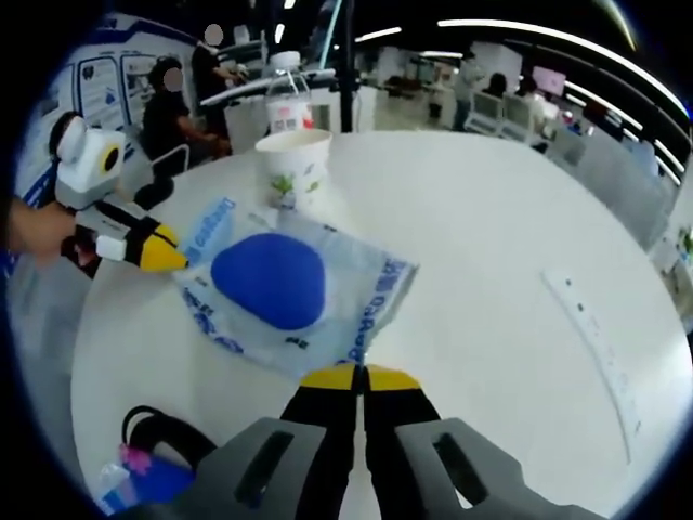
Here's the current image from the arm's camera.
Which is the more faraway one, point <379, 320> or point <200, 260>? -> Point <200, 260>.
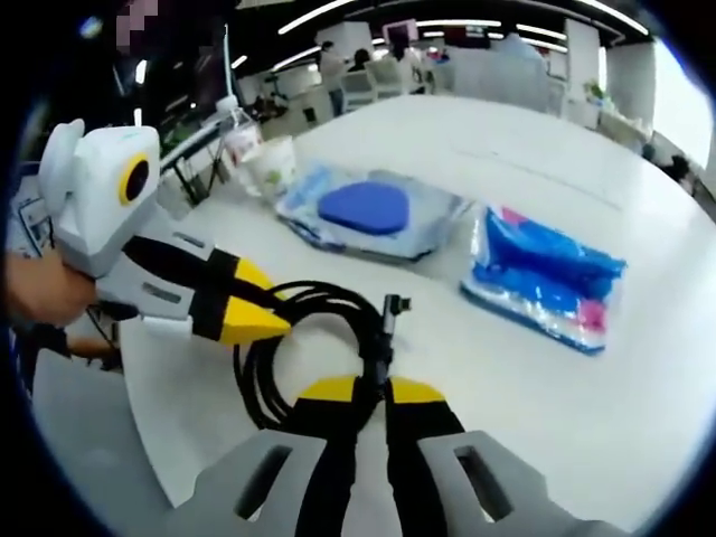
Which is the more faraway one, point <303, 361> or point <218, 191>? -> Point <218, 191>.
